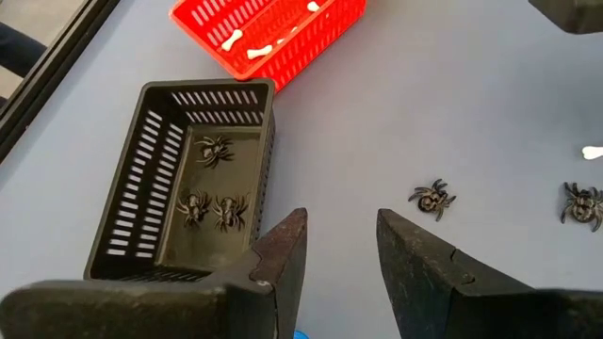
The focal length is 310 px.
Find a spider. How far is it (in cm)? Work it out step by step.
Pixel: (434, 201)
Opposite edges: (421, 187), (446, 206)
Apparent size = sqrt((446 - 421)**2 + (206 - 187)**2) = 31 px
Actual size ~ 2.2 cm
Distance from the camera = focal length * actual size / apparent size = 310 * 2.2 / 31 = 22.0 cm
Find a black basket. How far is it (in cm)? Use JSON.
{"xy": [154, 248], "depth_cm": 24.8}
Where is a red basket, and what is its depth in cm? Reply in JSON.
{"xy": [267, 19], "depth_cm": 31.1}
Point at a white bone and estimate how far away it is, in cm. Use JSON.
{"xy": [237, 33], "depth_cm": 30.7}
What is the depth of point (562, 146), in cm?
21.9
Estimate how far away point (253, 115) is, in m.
0.255
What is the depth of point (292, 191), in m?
0.250
